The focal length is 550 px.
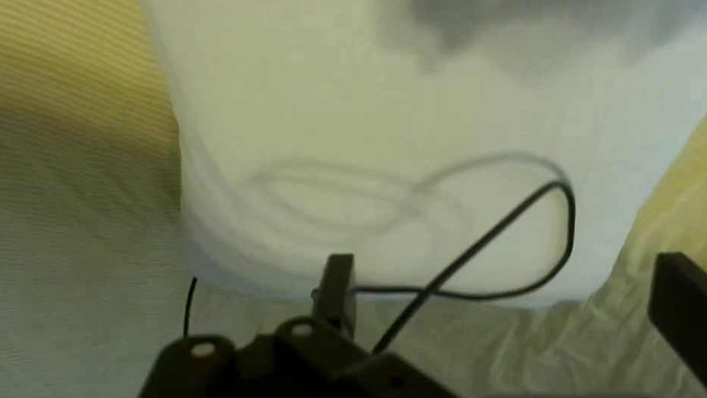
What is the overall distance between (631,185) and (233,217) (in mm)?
281

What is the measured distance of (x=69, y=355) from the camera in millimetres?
853

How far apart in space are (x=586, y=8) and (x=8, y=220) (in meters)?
0.634

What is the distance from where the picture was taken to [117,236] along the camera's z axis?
0.673m

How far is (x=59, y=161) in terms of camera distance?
590 millimetres

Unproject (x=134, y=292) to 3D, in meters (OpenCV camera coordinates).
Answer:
(-0.284, 0.123, 0.752)

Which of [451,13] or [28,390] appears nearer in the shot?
[451,13]

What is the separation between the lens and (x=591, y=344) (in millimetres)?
805

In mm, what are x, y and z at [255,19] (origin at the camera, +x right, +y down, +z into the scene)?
(-47, -88, 278)

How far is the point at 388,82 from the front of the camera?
0.295 metres

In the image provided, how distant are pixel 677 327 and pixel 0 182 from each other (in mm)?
651

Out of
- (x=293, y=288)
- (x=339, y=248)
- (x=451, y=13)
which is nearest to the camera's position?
(x=451, y=13)

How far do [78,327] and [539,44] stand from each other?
2.465 feet

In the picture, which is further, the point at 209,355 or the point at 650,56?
the point at 650,56

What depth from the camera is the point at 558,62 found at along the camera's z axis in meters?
0.286

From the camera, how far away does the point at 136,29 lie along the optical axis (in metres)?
0.476

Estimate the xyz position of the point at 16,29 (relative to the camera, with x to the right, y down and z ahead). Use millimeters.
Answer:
(-274, -138, 484)

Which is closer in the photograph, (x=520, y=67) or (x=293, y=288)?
(x=520, y=67)

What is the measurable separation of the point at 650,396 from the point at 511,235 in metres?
0.731

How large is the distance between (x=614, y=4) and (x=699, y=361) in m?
0.199

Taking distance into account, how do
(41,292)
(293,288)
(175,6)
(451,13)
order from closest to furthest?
(451,13) → (175,6) → (293,288) → (41,292)

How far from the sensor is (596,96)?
30.5cm

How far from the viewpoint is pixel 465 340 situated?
80.9 centimetres
